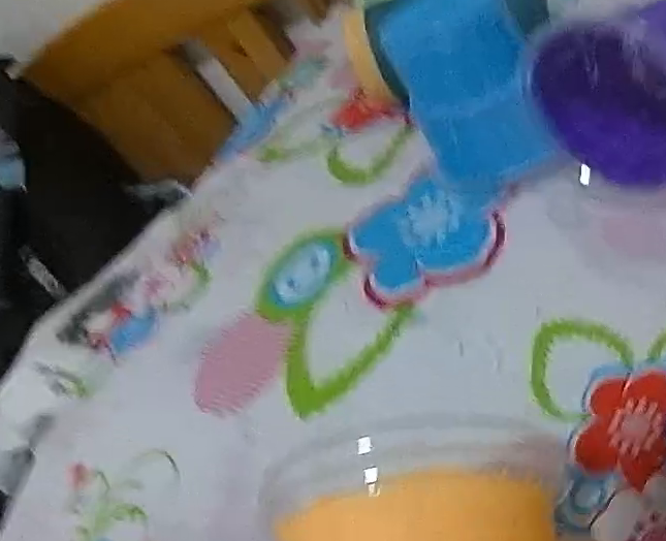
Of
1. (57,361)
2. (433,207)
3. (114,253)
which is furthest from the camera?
(114,253)

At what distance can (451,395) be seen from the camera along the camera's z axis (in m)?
0.213

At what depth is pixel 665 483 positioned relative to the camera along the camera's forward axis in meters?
0.151

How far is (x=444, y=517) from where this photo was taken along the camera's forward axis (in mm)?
110

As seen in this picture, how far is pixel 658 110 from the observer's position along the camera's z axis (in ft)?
0.774

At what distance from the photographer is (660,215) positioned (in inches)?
8.55

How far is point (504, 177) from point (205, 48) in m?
0.667

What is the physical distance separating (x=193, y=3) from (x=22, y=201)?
0.382 metres

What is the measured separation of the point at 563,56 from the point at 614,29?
0.042 meters

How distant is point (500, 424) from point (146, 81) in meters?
0.832

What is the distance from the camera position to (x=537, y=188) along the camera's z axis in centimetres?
26.4

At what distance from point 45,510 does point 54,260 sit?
2.202 feet

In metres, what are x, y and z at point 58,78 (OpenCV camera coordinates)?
(-0.438, -0.323, 0.924)

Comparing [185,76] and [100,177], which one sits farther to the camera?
[100,177]

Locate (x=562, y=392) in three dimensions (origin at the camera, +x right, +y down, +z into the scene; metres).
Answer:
(0.073, 0.037, 0.190)

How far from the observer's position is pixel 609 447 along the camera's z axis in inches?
6.61

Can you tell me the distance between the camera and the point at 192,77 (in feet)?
2.821

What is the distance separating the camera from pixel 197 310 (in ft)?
1.130

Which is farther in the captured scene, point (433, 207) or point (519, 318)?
point (433, 207)

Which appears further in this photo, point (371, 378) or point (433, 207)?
point (433, 207)

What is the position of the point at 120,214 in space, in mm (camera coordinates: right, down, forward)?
(-343, -101, 992)

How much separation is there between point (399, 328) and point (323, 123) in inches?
8.35

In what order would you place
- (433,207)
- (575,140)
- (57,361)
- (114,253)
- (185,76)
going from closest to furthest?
(575,140) → (433,207) → (57,361) → (185,76) → (114,253)
